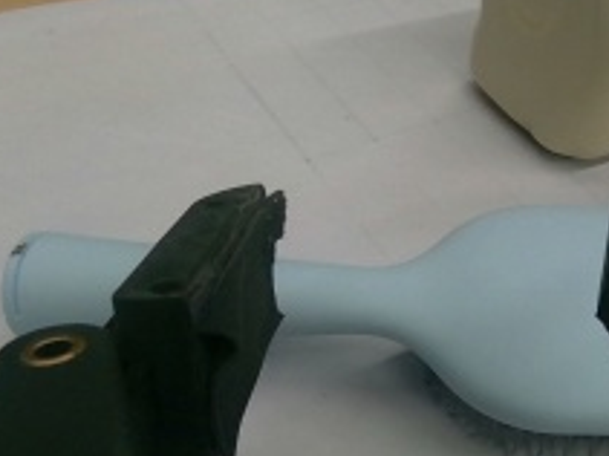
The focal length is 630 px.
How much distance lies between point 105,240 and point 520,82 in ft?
0.540

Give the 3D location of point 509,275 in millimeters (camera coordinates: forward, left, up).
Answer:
(156, -53, -12)

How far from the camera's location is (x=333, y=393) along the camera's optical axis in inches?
6.95

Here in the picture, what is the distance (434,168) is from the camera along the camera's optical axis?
9.59 inches

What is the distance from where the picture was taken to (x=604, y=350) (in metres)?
0.140

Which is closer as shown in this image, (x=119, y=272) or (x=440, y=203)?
(x=119, y=272)

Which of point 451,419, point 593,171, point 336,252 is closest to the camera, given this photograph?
point 451,419

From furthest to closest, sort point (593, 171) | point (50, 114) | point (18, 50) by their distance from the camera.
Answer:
point (18, 50)
point (50, 114)
point (593, 171)

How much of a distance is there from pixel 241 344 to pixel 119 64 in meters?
0.229

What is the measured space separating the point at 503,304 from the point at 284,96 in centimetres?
15.6

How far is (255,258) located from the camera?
0.099 m

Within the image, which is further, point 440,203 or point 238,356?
point 440,203

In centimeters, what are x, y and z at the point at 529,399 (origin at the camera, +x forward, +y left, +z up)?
(13.8, -5.2, -4.0)

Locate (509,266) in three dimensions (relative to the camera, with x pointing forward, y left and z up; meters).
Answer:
(0.158, -0.054, -0.010)

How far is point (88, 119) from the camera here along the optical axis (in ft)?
0.866

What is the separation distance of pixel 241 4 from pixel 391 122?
0.379 feet

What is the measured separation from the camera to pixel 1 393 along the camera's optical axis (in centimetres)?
7.0

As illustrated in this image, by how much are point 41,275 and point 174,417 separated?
0.335ft

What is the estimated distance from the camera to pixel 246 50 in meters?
0.301

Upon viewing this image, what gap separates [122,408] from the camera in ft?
0.221

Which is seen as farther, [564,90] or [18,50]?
[18,50]

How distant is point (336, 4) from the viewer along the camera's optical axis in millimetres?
333

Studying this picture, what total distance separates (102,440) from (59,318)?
0.384 feet
